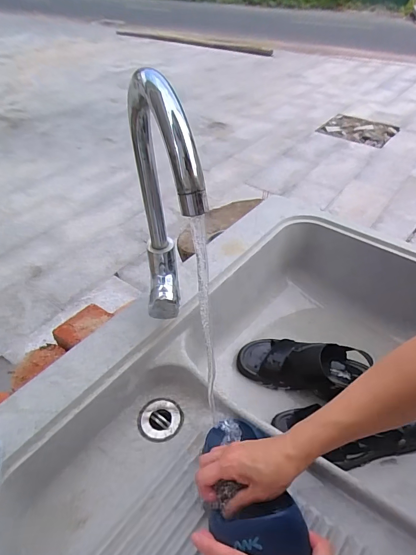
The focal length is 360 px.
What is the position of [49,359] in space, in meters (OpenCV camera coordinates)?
(-0.298, 0.154, 0.670)

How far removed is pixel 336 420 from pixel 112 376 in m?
0.288

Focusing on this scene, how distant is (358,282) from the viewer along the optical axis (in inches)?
29.76

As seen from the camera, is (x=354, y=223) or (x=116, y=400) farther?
(x=354, y=223)

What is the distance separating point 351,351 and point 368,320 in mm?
111

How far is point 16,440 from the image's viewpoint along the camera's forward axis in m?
0.414

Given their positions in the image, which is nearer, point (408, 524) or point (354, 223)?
point (408, 524)

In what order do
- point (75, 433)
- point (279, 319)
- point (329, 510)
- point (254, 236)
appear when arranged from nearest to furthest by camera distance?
point (329, 510) → point (75, 433) → point (254, 236) → point (279, 319)

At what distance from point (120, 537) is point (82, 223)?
5.705ft

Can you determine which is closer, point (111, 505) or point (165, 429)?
point (111, 505)

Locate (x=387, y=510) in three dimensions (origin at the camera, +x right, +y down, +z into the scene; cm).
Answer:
(20.0, 26.0, 39.7)

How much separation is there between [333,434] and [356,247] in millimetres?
473

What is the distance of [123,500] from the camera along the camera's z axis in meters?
0.444

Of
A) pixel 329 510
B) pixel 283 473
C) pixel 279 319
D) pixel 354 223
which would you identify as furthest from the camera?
pixel 354 223

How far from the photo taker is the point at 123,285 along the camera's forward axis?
1616mm

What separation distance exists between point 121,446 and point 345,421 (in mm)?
303

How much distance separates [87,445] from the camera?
0.487 m

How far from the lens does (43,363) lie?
26.13 inches

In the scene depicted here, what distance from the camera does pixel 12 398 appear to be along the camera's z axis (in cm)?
45.1

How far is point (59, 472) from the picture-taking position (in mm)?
452

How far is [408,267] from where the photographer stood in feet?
2.346

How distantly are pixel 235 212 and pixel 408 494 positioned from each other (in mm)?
806

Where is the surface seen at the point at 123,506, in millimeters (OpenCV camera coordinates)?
(-104, 282, 438)
